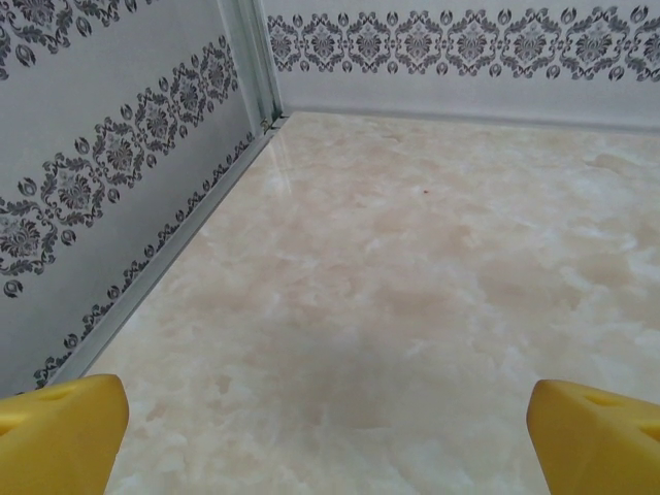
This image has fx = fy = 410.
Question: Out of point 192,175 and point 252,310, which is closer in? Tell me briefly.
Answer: That's point 252,310.

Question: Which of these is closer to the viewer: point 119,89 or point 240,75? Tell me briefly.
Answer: It's point 119,89.

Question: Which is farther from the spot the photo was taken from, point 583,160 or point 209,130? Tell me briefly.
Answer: The more distant is point 209,130.

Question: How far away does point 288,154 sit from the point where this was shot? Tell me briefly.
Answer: Maybe 0.476 metres.

